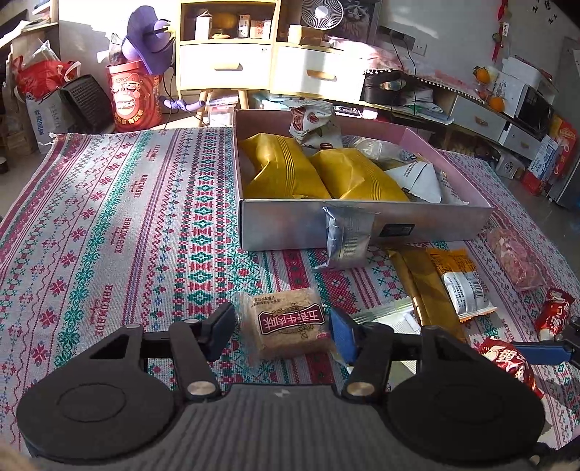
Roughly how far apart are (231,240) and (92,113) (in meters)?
1.254

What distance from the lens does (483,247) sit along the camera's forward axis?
23.8 cm

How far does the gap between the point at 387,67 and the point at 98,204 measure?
3.898 ft

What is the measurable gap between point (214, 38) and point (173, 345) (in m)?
1.143

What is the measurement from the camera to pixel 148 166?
26.5 cm

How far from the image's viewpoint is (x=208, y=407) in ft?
0.173

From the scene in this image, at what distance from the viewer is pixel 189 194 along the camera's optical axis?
0.240 meters

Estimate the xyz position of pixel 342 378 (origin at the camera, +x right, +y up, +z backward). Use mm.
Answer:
(35, -75, -140)

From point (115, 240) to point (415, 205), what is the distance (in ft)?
0.781

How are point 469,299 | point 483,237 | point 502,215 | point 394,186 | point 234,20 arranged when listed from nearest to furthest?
point 469,299
point 394,186
point 483,237
point 502,215
point 234,20

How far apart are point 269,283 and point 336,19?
1221 mm

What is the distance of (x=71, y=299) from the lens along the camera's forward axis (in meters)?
0.145

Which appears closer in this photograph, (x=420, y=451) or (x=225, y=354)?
(x=420, y=451)

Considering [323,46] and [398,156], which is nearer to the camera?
[398,156]

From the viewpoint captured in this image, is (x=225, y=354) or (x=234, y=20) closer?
(x=225, y=354)

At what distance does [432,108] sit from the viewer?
1.049 metres

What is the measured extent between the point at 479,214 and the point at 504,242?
5.3 cm

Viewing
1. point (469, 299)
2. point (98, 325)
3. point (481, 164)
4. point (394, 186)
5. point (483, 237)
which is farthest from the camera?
point (481, 164)

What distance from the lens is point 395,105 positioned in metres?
1.043

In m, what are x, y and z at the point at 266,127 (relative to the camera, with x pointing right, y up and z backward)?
(-0.019, 0.150, -0.313)

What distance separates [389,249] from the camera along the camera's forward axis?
21.0 centimetres

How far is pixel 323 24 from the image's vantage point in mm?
855

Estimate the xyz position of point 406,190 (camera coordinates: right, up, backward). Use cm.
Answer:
(11.7, 5.5, -23.1)
